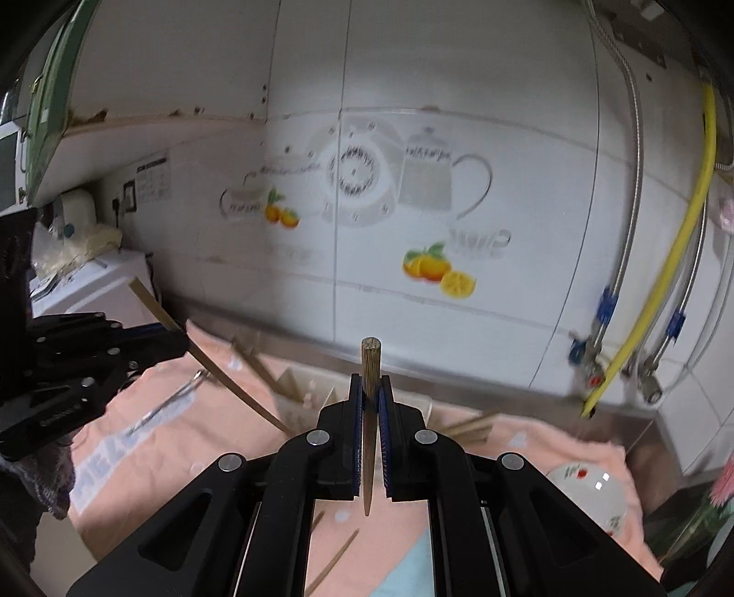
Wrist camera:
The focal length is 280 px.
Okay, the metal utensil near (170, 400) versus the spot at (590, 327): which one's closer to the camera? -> spot at (590, 327)
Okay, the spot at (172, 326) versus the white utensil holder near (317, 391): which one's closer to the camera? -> spot at (172, 326)
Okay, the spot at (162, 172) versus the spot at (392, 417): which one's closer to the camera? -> spot at (392, 417)
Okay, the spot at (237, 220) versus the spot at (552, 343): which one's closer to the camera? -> spot at (552, 343)
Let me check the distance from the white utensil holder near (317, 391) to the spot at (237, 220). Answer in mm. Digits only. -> 309
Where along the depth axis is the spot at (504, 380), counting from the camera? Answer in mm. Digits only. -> 391
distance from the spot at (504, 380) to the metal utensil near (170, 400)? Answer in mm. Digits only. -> 591
